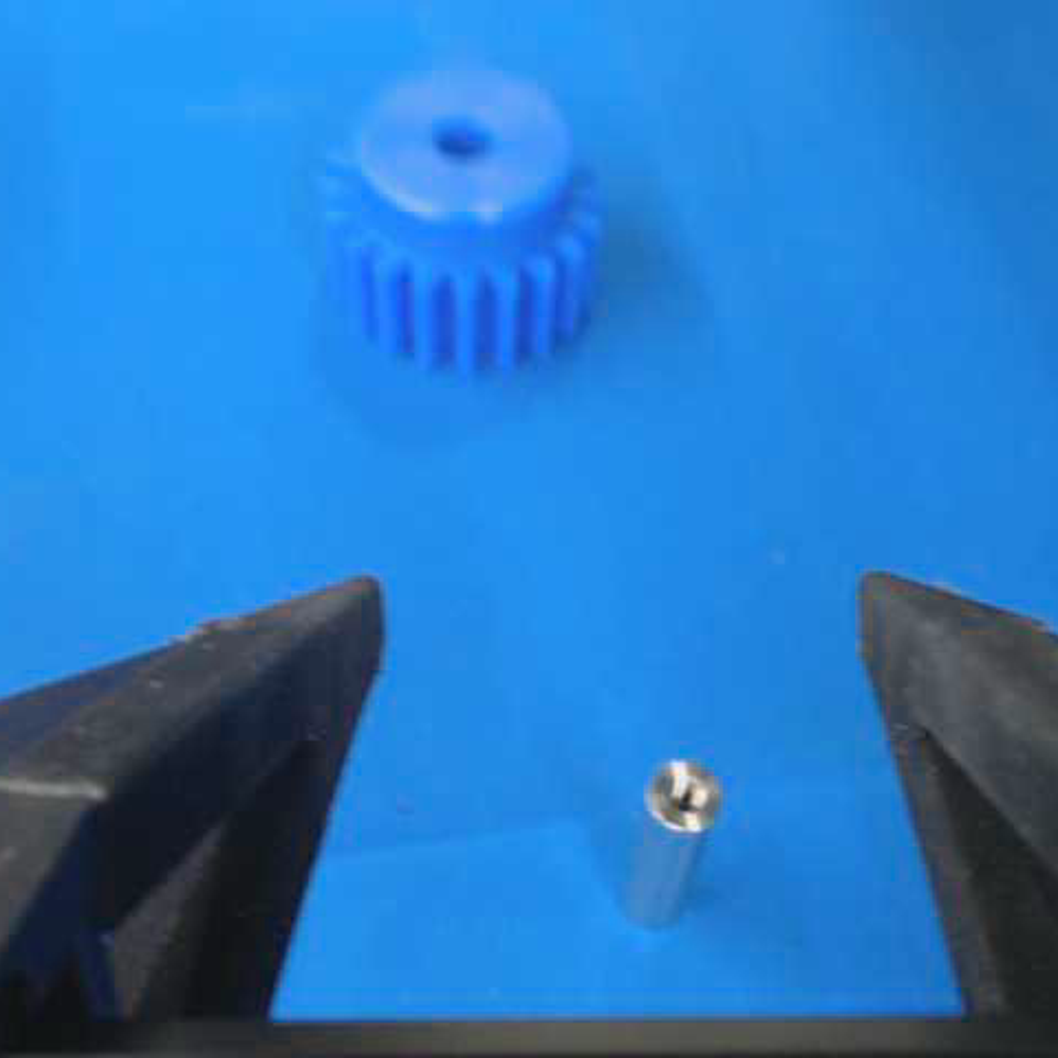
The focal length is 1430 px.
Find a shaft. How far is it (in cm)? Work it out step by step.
Location: (668, 843)
Edge pixels: (642, 832), (699, 855)
Span in pixels = √((699 - 642)² + (855 - 832)²) = 61 px
Real span ≈ 1.0 cm
Distance = focal length × real span / span in pixels = 1430 × 1.0 / 61 = 23.4 cm
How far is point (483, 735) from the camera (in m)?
0.281
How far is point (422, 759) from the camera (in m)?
0.277
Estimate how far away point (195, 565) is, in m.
0.298
